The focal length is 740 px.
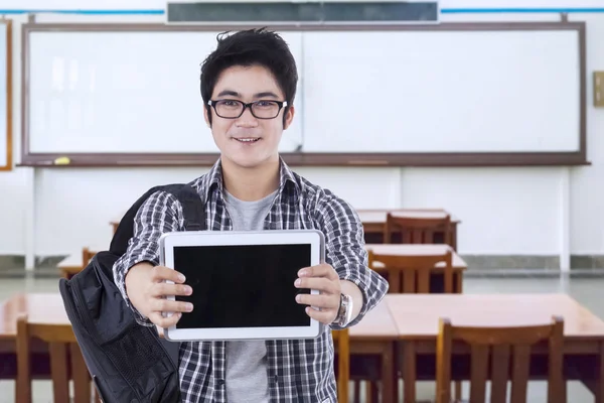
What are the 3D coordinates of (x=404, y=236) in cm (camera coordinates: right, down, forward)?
(67, 23, 482)

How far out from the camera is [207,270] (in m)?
1.08

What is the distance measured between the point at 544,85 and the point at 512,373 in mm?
5099

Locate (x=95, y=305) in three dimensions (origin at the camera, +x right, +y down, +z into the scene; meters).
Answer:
(-0.34, 0.17, 1.21)

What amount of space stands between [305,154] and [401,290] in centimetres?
338

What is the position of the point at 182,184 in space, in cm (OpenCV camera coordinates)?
(-21, -3, 128)

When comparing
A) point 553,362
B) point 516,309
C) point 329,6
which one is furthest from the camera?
point 329,6

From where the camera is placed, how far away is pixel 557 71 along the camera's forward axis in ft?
22.3

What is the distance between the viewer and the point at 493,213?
7.03 meters

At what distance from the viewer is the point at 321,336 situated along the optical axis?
121 cm

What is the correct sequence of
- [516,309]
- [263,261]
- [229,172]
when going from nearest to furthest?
[263,261] → [229,172] → [516,309]

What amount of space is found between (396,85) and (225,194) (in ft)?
18.7

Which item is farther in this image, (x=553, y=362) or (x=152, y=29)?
(x=152, y=29)

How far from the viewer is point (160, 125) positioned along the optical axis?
6.81m

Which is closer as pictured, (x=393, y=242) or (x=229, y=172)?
(x=229, y=172)

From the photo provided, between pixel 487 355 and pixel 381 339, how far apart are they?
0.40 metres

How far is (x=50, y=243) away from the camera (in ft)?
23.0

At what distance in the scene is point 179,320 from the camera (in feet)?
3.51

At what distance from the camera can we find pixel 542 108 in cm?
682

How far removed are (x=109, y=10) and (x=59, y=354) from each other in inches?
204

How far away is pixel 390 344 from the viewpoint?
8.27 feet

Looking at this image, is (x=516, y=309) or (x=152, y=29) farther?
(x=152, y=29)

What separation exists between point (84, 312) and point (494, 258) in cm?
625
